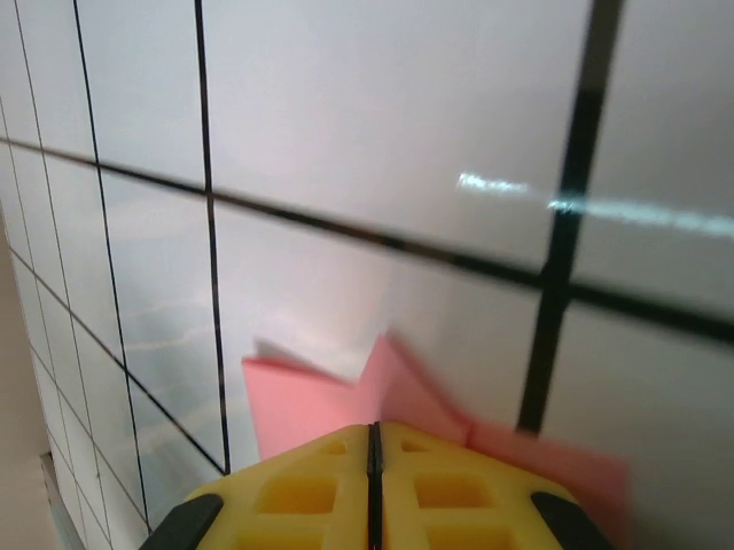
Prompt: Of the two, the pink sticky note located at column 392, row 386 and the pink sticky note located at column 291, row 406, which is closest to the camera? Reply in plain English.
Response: It looks like the pink sticky note located at column 392, row 386 is nearer.

